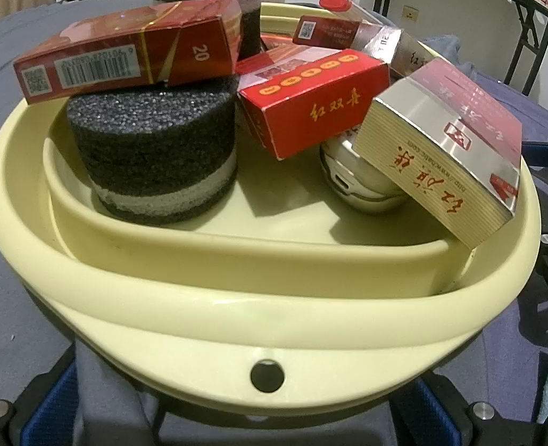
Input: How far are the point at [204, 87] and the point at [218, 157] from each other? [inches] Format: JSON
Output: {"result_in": 1.1}
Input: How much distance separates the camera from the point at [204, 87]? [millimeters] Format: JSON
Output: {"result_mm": 110}
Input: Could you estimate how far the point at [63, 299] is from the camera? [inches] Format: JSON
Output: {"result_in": 2.7}
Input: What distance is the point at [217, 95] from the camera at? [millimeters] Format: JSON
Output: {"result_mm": 108}
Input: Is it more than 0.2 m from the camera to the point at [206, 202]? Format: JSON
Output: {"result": false}
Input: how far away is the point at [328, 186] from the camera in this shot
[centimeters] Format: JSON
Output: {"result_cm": 14.3}
